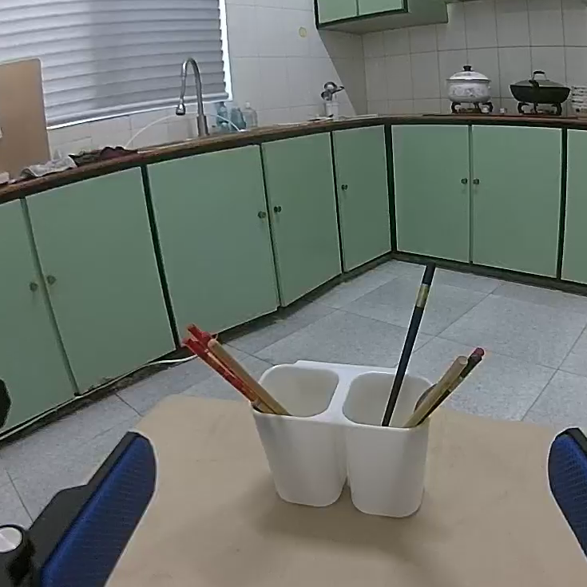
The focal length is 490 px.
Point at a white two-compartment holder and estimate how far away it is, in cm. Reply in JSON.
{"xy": [331, 440], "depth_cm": 38.7}
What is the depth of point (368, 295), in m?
2.240
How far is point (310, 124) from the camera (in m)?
2.099
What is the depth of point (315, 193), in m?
2.120
